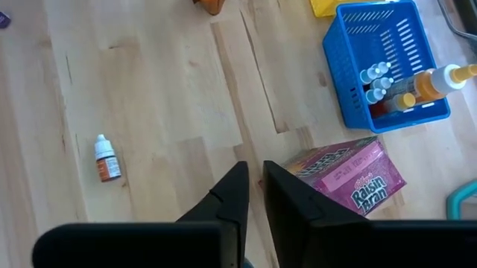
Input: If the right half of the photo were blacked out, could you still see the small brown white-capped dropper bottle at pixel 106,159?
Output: Yes
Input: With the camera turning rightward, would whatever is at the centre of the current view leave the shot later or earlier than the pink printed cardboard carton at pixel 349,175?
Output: Earlier
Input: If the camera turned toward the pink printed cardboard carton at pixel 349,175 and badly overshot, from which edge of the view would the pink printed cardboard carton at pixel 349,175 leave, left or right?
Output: Left
